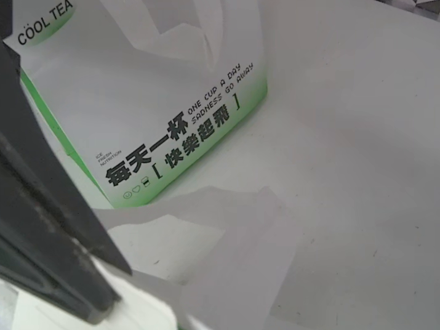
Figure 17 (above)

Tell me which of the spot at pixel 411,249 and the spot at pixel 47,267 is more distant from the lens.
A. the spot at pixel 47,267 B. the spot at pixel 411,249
B

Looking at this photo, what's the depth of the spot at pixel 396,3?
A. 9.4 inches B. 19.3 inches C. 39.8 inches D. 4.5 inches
B

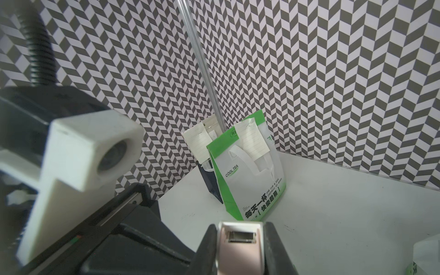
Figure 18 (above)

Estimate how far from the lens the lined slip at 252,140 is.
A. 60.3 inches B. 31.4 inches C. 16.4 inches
C

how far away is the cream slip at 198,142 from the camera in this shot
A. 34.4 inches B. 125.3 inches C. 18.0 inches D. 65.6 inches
C

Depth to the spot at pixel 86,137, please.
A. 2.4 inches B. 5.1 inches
A

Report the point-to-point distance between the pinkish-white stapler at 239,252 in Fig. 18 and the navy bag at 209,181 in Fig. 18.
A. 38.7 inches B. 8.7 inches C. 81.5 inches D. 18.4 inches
D

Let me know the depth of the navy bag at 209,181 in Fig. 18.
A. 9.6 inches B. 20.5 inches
B

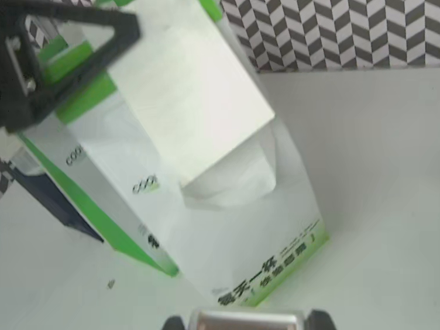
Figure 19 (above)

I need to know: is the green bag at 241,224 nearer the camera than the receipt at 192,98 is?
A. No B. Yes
A

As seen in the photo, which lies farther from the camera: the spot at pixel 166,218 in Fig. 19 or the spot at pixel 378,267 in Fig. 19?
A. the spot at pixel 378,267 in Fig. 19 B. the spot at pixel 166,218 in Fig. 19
A

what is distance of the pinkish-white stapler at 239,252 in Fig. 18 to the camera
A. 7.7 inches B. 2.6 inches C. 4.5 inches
B

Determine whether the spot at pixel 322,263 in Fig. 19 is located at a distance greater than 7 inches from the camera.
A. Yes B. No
A

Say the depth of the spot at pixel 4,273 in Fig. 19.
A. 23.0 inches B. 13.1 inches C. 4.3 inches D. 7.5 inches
A

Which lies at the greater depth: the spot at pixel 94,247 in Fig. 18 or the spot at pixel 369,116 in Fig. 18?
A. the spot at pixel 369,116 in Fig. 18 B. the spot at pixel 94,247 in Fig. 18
A

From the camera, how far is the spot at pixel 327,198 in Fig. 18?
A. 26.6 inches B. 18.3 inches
B

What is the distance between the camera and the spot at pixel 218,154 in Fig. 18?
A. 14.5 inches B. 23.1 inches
A

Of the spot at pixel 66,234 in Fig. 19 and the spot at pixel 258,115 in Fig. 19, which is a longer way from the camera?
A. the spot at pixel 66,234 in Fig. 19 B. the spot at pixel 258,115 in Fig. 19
A

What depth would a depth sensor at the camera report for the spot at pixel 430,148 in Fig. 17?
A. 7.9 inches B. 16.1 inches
B

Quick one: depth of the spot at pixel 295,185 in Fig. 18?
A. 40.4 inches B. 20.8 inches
B

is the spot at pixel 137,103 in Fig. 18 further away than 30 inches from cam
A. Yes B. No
B

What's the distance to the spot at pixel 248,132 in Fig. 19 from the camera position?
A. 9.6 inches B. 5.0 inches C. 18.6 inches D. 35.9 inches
A

